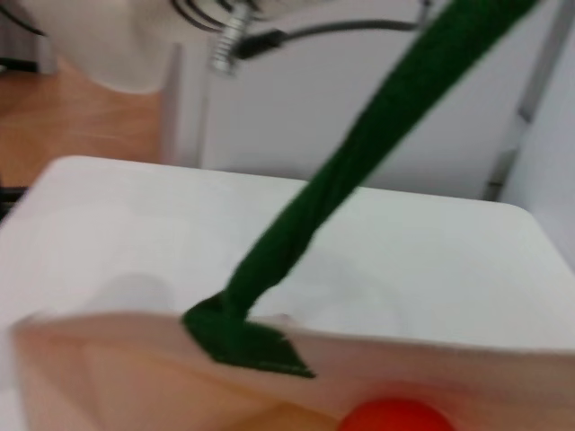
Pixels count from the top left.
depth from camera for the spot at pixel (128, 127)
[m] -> It's 2.315 meters away.
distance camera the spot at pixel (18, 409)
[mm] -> The depth is 355 millimeters.
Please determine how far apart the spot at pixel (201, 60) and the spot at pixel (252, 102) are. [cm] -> It's about 7.4 centimeters.
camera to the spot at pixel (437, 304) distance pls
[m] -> Estimated at 0.504 meters.
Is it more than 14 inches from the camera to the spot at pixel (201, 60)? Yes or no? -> yes
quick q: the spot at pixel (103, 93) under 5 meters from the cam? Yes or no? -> yes
